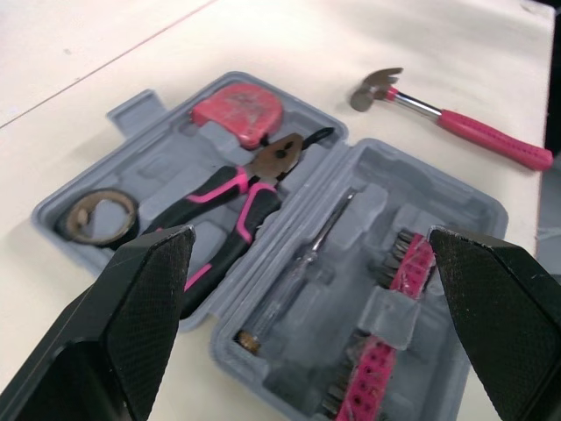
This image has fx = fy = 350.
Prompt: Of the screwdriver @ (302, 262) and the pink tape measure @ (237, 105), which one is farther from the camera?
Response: the pink tape measure

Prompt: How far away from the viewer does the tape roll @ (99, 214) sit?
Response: 212mm

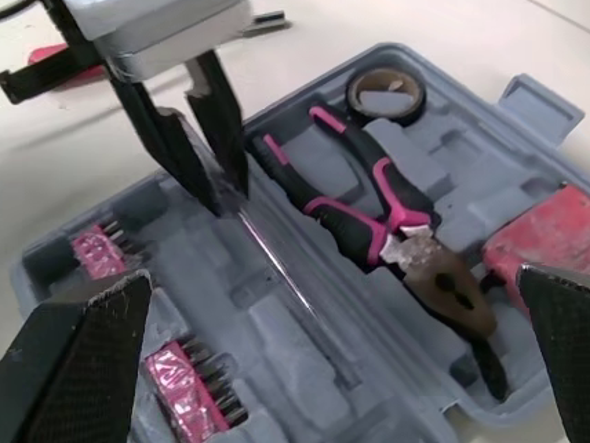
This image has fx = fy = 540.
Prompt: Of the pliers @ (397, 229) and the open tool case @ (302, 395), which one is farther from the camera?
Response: the pliers

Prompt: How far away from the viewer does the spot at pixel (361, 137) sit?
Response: 291mm

